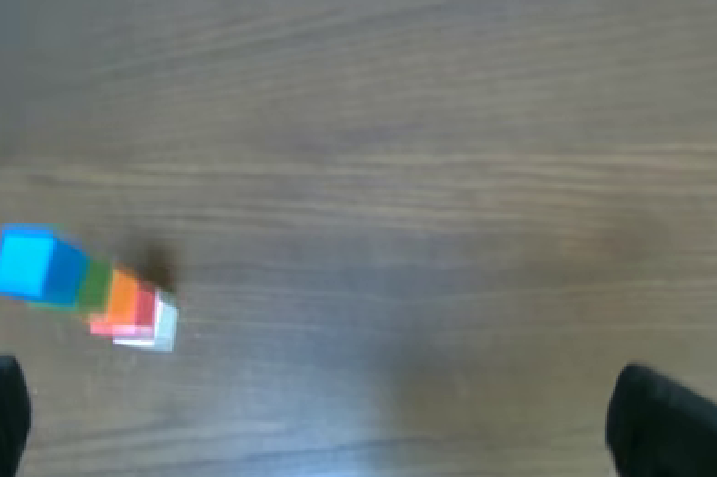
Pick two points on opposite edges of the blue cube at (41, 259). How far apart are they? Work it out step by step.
Actual size ≈ 3.1 cm
Edges: (32, 299), (49, 228)
Apparent size = sqrt((49 - 32)^2 + (299 - 228)^2) = 73 px
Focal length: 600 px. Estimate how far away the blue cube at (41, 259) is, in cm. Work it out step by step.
Depth = focal length * actual size / apparent size = 600 * 3.1 / 73 = 25.5 cm
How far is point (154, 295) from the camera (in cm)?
34.9
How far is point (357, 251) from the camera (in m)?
0.365
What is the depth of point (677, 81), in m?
0.366
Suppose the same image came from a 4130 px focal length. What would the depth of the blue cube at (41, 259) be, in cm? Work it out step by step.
Depth = focal length * actual size / apparent size = 4130 * 3.1 / 73 = 175.4 cm
